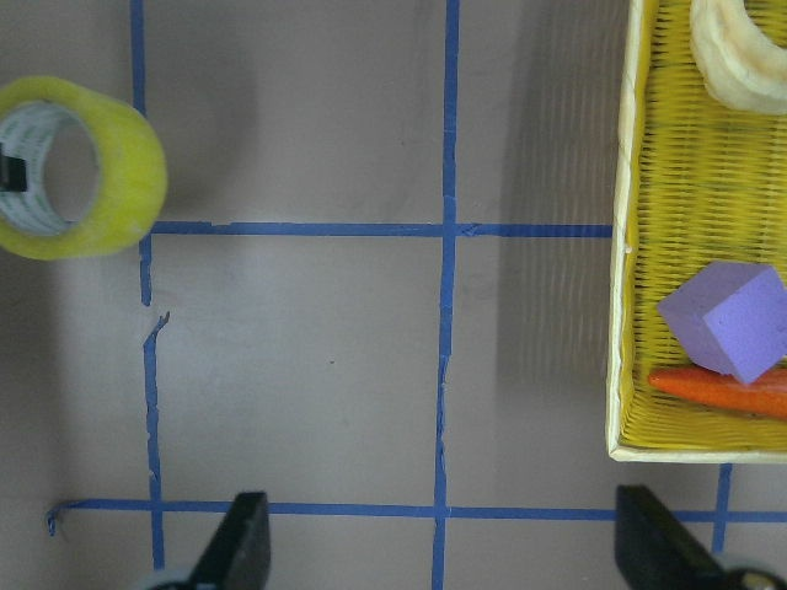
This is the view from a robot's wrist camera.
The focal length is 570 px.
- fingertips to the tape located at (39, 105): left by 23.6 cm, up by 15.6 cm, forward by 20.9 cm
